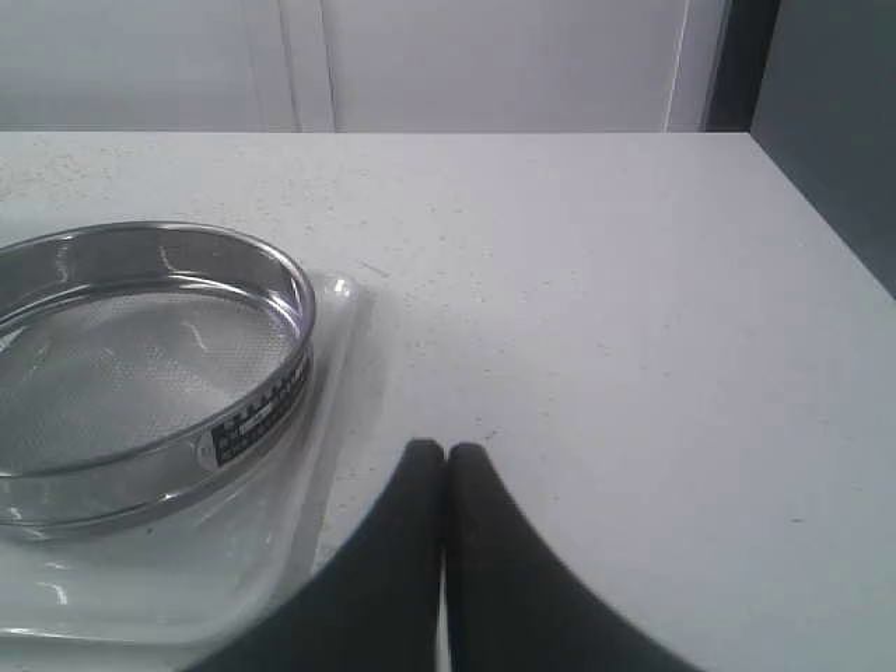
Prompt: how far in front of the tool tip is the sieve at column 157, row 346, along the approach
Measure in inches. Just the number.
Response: 11.6

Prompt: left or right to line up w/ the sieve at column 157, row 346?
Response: left

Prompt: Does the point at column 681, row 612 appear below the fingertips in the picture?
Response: yes

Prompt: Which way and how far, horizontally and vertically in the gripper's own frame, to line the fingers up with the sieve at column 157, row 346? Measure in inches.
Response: 6.9 left, 4.0 down

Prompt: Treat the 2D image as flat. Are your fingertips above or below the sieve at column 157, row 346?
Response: below

